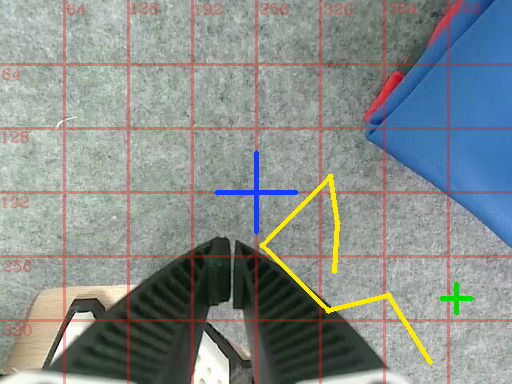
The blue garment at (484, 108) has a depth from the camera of 7 inches.
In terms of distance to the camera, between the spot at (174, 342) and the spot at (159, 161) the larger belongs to the spot at (159, 161).
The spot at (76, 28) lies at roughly 8 inches from the camera.
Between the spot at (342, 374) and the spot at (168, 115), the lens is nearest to the spot at (342, 374).
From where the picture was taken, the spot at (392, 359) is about 10 inches away.
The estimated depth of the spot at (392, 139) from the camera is 7 inches.
